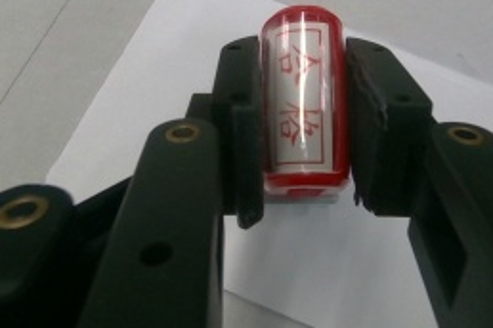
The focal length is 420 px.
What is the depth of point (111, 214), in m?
0.07
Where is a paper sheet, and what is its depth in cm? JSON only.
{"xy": [321, 264], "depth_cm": 13.9}
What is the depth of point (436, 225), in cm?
7.8
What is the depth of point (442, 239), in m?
0.08
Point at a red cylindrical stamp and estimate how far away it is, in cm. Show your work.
Pixel: (299, 39)
Edges: (300, 6), (308, 195)
Apparent size = √((308 − 300)² + (195 − 6)²) = 189 px
Actual size ≈ 4.8 cm
Distance = focal length × actual size ÷ apparent size = 420 × 4.8 ÷ 189 = 10.7 cm
